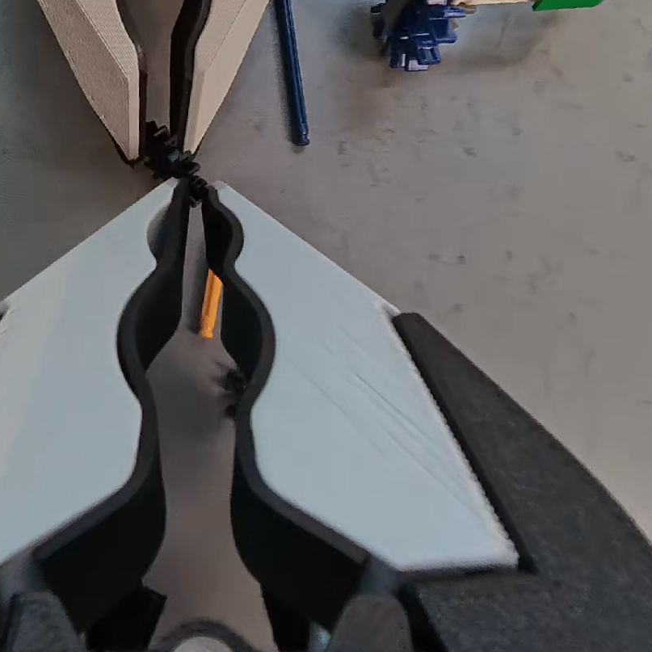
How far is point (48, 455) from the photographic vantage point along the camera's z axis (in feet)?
0.235

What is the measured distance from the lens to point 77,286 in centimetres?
9.6

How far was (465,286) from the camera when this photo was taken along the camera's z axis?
18.5 centimetres

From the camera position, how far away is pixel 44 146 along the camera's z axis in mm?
150

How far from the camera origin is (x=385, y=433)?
0.270ft
